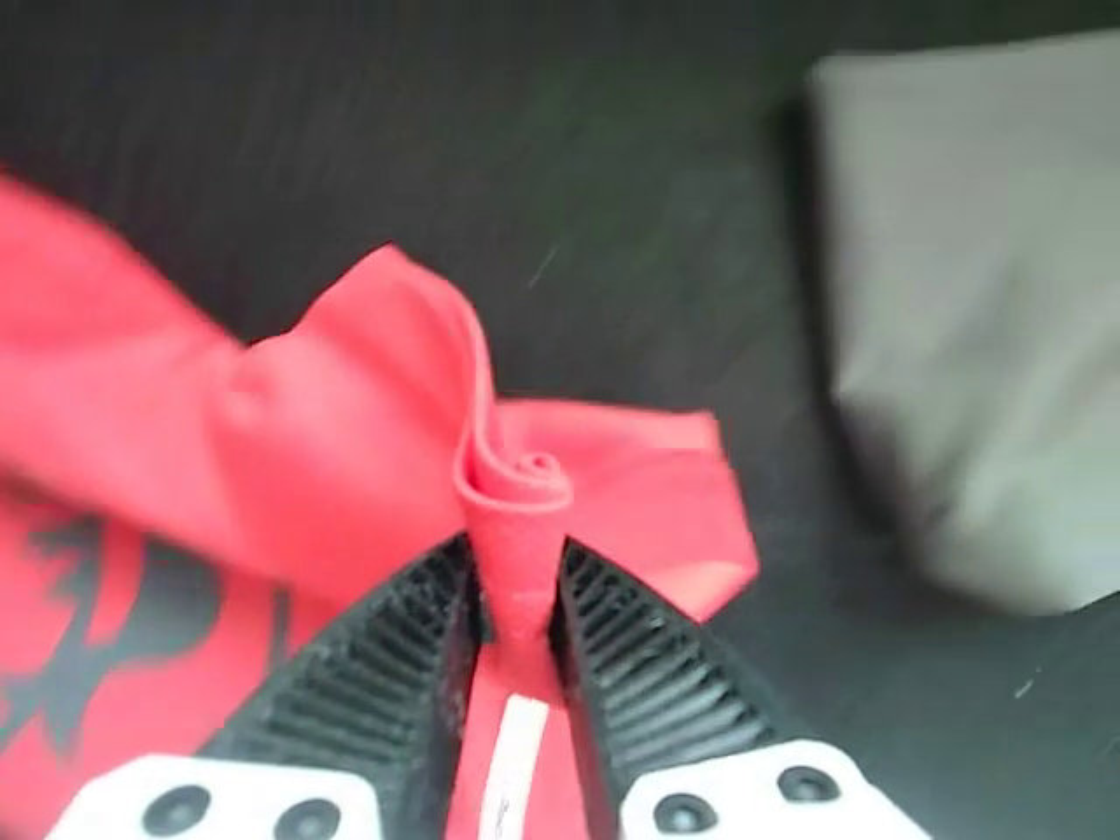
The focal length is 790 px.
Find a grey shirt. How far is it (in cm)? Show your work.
Location: (963, 298)
Endpoints: (963, 49), (963, 594)
Apparent size = 594 - 49 = 545 px
Real size ≈ 15.4 cm
Distance from the camera = focal length × real size / apparent size = 790 × 15.4 / 545 = 22.3 cm
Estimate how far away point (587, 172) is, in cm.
23.5
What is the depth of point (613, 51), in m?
0.24
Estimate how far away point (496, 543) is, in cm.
11.4
